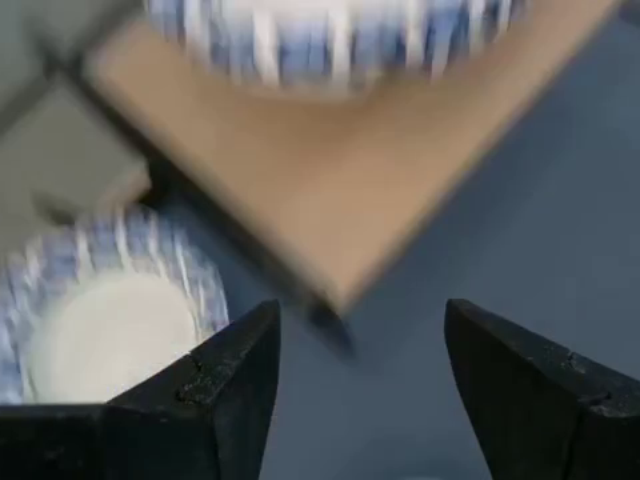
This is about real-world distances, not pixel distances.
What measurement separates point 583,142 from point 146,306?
0.394m

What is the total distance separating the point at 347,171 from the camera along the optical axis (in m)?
0.214

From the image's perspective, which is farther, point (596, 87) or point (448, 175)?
point (596, 87)

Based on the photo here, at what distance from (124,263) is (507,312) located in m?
0.308

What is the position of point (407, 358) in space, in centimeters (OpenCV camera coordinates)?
(6.6, 8.9, 32.5)

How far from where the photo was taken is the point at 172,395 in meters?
0.060

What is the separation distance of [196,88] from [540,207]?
280 mm

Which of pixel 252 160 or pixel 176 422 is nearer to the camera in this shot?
pixel 176 422

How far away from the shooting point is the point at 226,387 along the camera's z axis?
0.210 feet

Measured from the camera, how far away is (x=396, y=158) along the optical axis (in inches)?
8.38

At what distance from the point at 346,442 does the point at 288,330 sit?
0.304 ft

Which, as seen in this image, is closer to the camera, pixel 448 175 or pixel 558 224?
pixel 448 175

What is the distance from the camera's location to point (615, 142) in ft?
1.186

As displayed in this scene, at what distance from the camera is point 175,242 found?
0.328 meters

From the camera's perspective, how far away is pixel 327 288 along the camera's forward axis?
195 mm

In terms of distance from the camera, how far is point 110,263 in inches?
13.97

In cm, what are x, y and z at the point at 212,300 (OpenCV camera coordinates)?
(-7.7, 4.4, 31.1)

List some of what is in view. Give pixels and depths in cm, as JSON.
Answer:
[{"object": "white bowl", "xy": [92, 320], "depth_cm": 35.5}]
